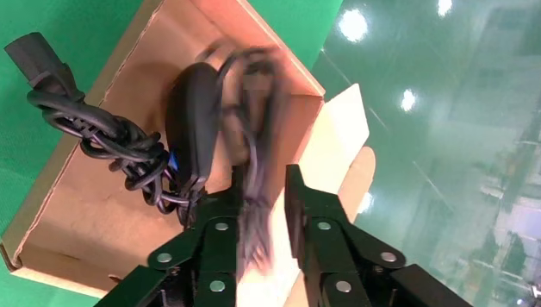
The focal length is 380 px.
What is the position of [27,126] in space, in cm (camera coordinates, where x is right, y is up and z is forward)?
(-16.1, 1.8, 23.9)

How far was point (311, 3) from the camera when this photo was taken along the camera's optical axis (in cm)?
39.9

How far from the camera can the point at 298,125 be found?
0.35 metres

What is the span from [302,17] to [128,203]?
0.25 meters

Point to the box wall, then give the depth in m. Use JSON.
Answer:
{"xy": [93, 215], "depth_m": 0.275}

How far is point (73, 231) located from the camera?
0.874ft

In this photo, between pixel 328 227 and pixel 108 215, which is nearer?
pixel 328 227

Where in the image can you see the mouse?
(192, 125)

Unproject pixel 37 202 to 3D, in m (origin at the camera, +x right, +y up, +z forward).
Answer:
(-0.151, -0.031, 0.231)

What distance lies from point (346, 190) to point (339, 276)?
0.42 metres

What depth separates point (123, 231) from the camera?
29.4 centimetres

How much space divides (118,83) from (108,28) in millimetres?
38

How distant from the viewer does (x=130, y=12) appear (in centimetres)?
27.4

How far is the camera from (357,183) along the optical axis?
0.51 metres

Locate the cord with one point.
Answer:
[102,134]

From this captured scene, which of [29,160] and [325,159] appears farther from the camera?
[325,159]

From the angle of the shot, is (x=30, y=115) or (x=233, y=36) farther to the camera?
(x=233, y=36)

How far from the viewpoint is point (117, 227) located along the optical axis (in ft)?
0.95

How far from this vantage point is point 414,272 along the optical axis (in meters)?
0.09

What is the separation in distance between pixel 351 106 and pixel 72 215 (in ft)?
1.00
